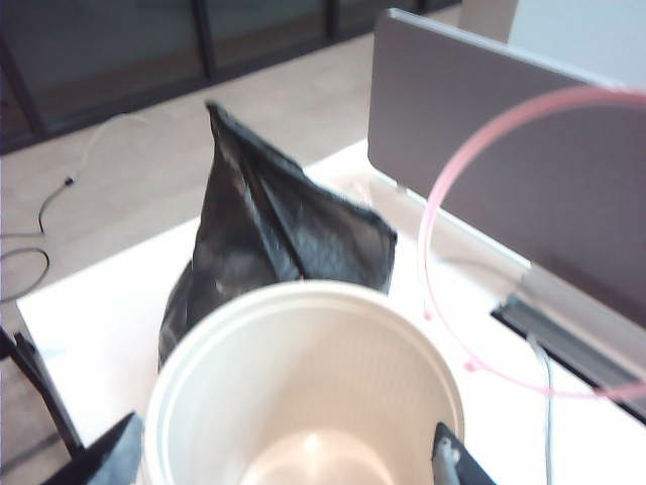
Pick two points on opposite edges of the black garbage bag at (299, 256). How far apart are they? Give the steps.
Real size: about 22.0 cm
Opposite edges: (197, 235), (389, 276)
Size in the image = sqrt((389 - 197)^2 + (276 - 235)^2) = 196 px
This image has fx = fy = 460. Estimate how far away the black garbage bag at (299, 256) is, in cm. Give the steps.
Distance = focal length * real size / size in the image = 460 * 22.0 / 196 = 51.6 cm
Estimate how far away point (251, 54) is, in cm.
315.0
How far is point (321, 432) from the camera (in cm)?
53.6
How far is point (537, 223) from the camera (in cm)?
73.9
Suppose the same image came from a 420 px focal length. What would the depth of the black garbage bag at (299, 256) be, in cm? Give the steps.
Distance = focal length * real size / size in the image = 420 * 22.0 / 196 = 47.1 cm
